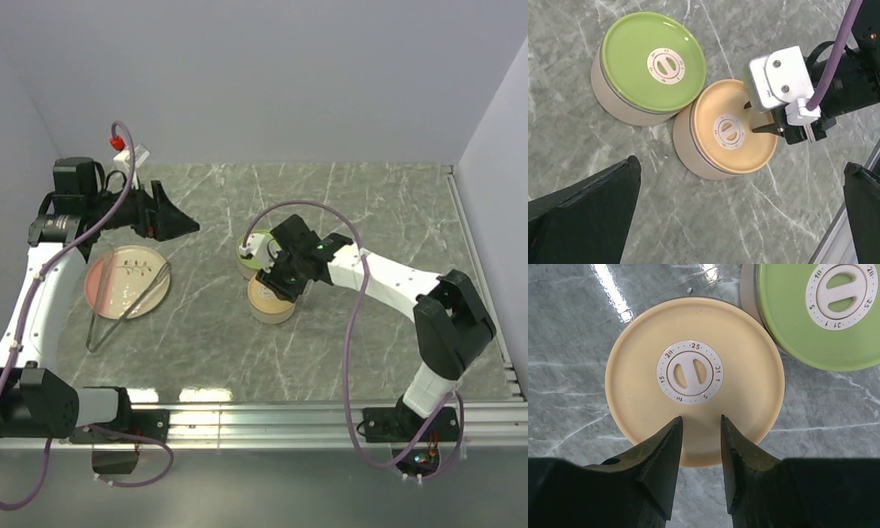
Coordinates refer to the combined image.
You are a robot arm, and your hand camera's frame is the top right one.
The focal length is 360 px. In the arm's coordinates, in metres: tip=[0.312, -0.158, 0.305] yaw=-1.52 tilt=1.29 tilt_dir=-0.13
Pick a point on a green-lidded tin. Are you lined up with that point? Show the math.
Green-lidded tin: pixel (655, 62)
Going straight down, the gripper lands at: (603, 221)
Offset right in the picture ≈ 0.013 m
Offset up in the picture ≈ 0.165 m
Picture right, in the arm's axes = (cos(yaw), sin(yaw)) = (cos(-1.52), sin(-1.52)) = (0.051, -0.999)
Picture up, in the arm's axes = (-sin(yaw), cos(yaw)) = (0.999, 0.051)
Move = offset right × picture right + offset up × picture up = 0.013 × (0.051, -0.999) + 0.165 × (0.999, 0.051) = (0.165, -0.005) m
Target = tip + move = (0.312, -0.158) + (0.165, -0.005) = (0.477, -0.163) m
Distance to move = √(0.165² + (-0.005)²) = 0.165 m
Lined up (within 0.02 m)? 0.165 ≥ 0.02, so no
